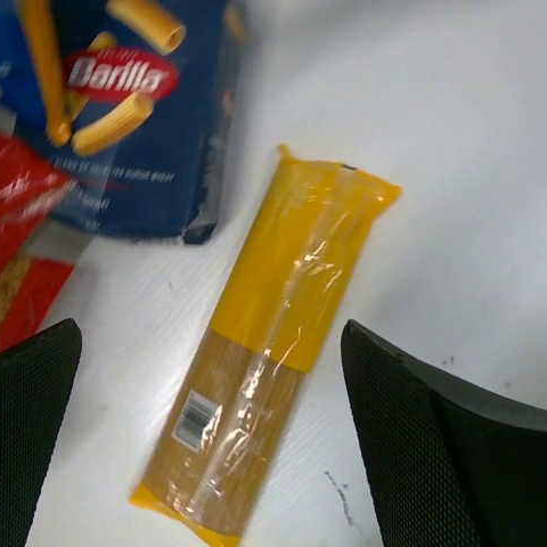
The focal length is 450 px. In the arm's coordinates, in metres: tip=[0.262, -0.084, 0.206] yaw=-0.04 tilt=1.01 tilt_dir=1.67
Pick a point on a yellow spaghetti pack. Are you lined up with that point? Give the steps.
Yellow spaghetti pack: at (204, 478)
Going straight down, the gripper lands at: (270, 327)
Offset right in the picture ≈ -0.049 m
Offset up in the picture ≈ -0.107 m
Picture right, in the arm's axes = (cos(yaw), sin(yaw)) = (cos(-0.04), sin(-0.04)) = (0.999, -0.040)
Picture up, in the arm's axes = (-sin(yaw), cos(yaw)) = (0.040, 0.999)
Move = offset right × picture right + offset up × picture up = -0.049 × (0.999, -0.040) + (-0.107) × (0.040, 0.999) = (-0.053, -0.105) m
New position = tip + move = (0.262, -0.084) + (-0.053, -0.105) = (0.209, -0.189) m
Length of the move = √((-0.053)² + (-0.105)²) = 0.118 m
Lined up (within 0.02 m)? 0.118 ≥ 0.02, so no
